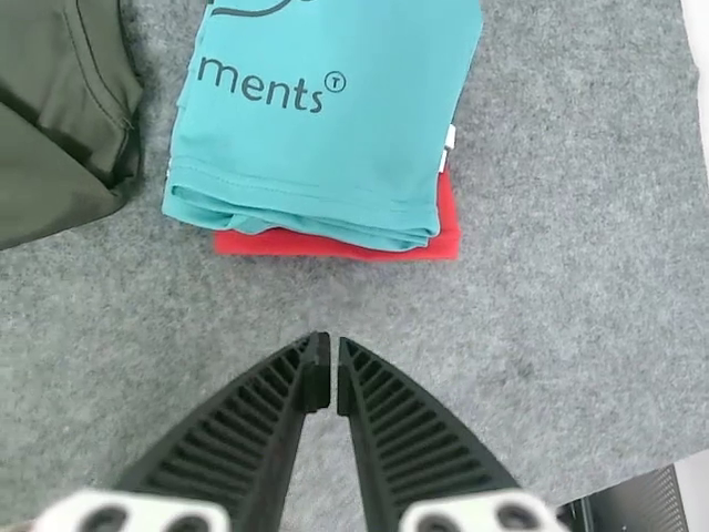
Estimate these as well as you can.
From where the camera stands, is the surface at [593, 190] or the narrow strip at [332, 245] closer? the narrow strip at [332, 245]
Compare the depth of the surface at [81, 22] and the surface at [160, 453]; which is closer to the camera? the surface at [160, 453]
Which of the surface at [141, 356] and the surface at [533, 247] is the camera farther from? the surface at [533, 247]
